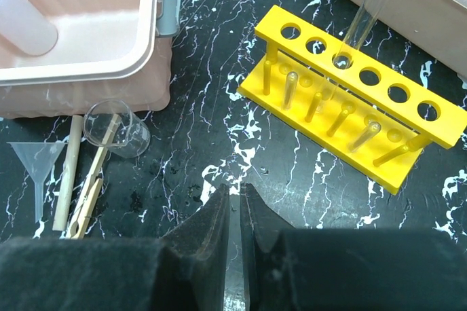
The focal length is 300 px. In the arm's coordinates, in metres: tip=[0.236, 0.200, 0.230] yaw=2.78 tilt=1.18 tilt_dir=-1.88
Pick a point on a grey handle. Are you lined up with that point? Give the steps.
Grey handle: pixel (168, 20)
Spot straight below the gripper: (248, 219)
Offset right in the image ≈ -0.066 m
Offset up in the image ≈ 0.176 m
Image right, in the arm's axes = (cos(yaw), sin(yaw)) = (cos(2.78), sin(2.78)) = (-0.935, 0.354)
Image up, in the arm's axes = (-sin(yaw), cos(yaw)) = (-0.354, -0.935)
Move = offset right · image right + offset up · image up = -0.066 · (-0.935, 0.354) + 0.176 · (-0.354, -0.935) = (-0.001, -0.188) m
Goal = tip + move = (0.236, 0.200) + (-0.001, -0.188) = (0.235, 0.012) m
Length of the move = √((-0.001)² + (-0.188)²) = 0.188 m
Lined up (within 0.02 m)? 0.188 ≥ 0.02, so no
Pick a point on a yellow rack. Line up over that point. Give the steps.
Yellow rack: pixel (386, 153)
Spot straight below the gripper: (248, 219)
Offset right in the image ≈ 0.153 m
Offset up in the image ≈ 0.063 m
Image right, in the arm's axes = (cos(yaw), sin(yaw)) = (cos(2.78), sin(2.78)) = (-0.935, 0.354)
Image up, in the arm's axes = (-sin(yaw), cos(yaw)) = (-0.354, -0.935)
Move = offset right · image right + offset up · image up = 0.153 · (-0.935, 0.354) + 0.063 · (-0.354, -0.935) = (-0.165, -0.005) m
Goal = tip + move = (0.236, 0.200) + (-0.165, -0.005) = (0.071, 0.195) m
Length of the move = √((-0.165)² + (-0.005)²) = 0.165 m
Lined up to begin with (within 0.02 m)? 0.165 ≥ 0.02, so no
